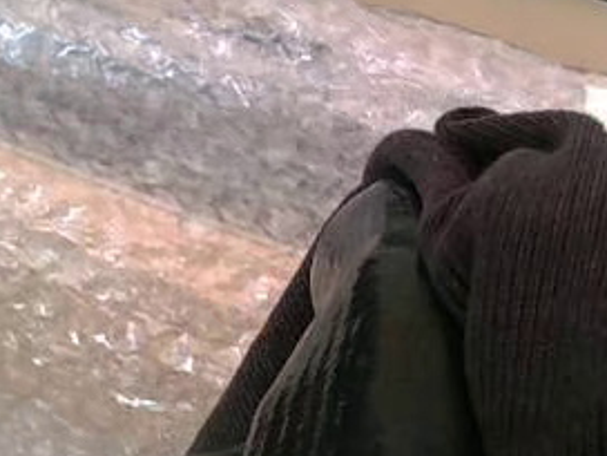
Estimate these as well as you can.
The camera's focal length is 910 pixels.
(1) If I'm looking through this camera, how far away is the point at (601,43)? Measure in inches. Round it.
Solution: 21 in
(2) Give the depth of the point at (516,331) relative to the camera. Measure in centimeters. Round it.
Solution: 6 cm
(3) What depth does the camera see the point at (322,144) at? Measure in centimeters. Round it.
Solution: 25 cm
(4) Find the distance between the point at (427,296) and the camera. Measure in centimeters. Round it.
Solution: 7 cm
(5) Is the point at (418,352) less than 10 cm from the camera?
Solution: yes
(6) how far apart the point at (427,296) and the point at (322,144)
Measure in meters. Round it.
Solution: 0.19 m
